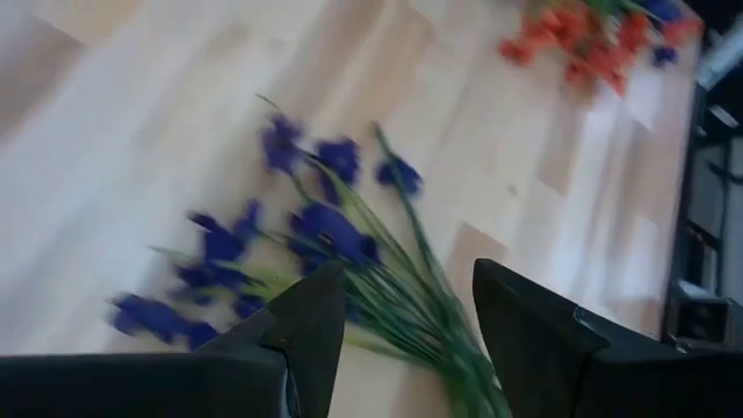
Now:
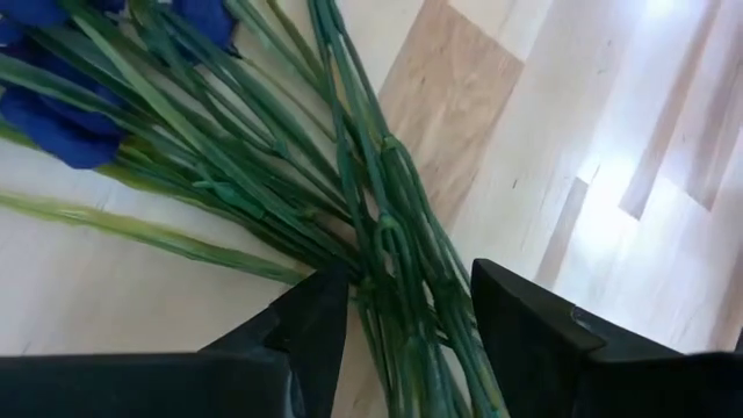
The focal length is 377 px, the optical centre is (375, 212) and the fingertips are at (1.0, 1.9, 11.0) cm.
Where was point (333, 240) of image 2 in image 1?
[428, 346]
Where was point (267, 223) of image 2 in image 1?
[400, 338]
